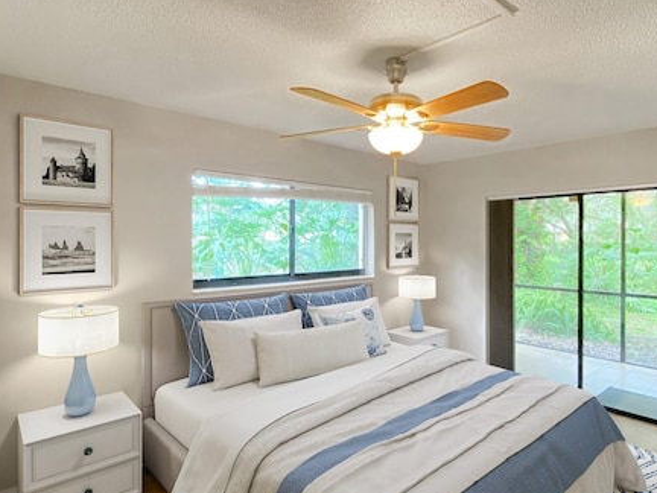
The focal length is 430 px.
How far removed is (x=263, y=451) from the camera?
1.85m

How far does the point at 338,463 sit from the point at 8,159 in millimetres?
2443

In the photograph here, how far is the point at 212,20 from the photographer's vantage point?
1.87 meters

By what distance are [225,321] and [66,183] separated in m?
1.26

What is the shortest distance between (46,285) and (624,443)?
349 cm

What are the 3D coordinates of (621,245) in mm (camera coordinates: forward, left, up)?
(3456, -2586, 7)

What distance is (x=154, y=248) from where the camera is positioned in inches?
122

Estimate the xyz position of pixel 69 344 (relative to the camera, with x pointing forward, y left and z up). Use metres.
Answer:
(2.44, 1.32, -0.51)

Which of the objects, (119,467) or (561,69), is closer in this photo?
(561,69)

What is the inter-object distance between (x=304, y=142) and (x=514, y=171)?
2040mm

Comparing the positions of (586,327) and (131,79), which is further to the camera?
(586,327)

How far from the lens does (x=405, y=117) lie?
2.00m

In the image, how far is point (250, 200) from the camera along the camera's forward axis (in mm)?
3605

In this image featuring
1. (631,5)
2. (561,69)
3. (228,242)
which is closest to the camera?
(631,5)

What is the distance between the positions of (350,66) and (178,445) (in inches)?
91.7

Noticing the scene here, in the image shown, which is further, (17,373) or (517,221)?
(517,221)

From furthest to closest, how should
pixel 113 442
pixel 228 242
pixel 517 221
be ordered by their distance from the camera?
pixel 517 221 → pixel 228 242 → pixel 113 442

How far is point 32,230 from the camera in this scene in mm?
2697

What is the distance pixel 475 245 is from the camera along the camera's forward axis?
4.37 metres

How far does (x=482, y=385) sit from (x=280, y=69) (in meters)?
2.11

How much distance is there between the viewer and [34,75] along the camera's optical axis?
2.63m

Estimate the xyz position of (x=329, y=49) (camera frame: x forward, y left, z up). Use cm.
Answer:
(205, -2, 93)

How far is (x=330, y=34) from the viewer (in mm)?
1903
